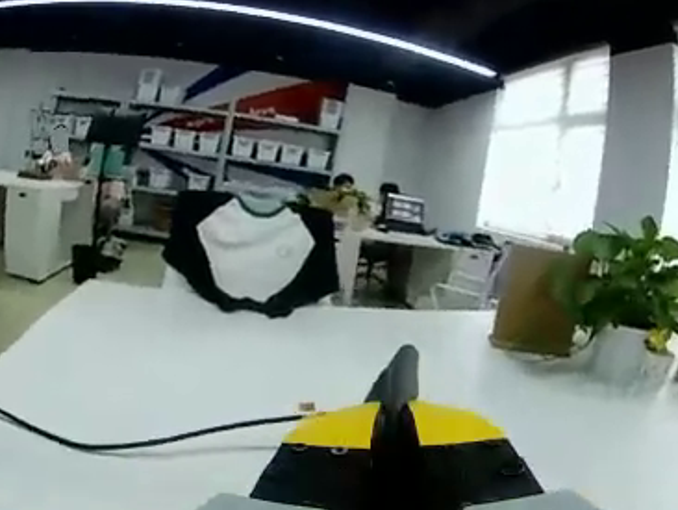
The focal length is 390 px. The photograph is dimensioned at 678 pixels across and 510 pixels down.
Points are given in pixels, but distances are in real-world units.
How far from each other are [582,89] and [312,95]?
344.4 cm

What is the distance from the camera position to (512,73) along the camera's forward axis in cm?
361.6

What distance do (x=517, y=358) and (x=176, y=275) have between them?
855 mm

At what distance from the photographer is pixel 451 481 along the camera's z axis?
6.5 cm

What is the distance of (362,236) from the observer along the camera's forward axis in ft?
9.590

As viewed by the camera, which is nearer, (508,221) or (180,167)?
(508,221)

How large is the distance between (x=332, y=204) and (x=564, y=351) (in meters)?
2.403

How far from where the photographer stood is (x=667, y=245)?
0.589m

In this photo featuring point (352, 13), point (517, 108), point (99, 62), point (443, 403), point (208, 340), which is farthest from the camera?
point (99, 62)

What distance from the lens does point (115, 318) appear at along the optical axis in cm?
69.2

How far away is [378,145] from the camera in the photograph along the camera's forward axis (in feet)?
16.870

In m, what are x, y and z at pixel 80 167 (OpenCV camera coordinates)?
(-2.742, -0.828, 3.347)

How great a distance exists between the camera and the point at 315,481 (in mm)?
70

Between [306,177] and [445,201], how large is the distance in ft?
5.958

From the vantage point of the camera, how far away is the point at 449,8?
2.664 metres

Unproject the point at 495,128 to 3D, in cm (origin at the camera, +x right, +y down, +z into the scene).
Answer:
(173.7, -141.8, 396.2)

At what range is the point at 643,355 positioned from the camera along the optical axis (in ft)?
2.042

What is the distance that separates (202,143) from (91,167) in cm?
168.4

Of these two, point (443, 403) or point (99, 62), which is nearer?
point (443, 403)

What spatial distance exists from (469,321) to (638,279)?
1.646 ft

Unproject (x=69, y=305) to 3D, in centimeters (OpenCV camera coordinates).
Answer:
(-57.9, 11.4, 67.9)

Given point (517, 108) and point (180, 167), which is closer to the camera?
point (517, 108)

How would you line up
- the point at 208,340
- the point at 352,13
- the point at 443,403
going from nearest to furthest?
the point at 443,403 → the point at 208,340 → the point at 352,13
